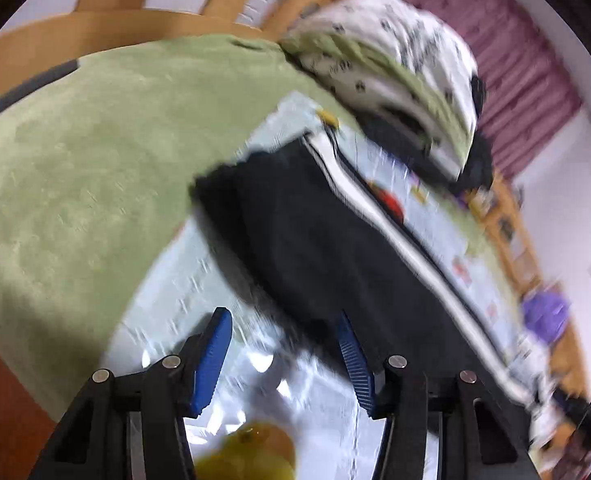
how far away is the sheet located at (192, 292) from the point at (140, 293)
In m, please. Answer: around 0.026 meters
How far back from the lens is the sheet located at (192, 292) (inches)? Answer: around 4.4 inches
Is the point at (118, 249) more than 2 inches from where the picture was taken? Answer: yes
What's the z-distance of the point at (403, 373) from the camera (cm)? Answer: around 6.9 centimeters
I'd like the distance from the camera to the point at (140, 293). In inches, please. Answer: around 3.7 inches
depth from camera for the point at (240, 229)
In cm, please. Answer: around 14.6 centimeters
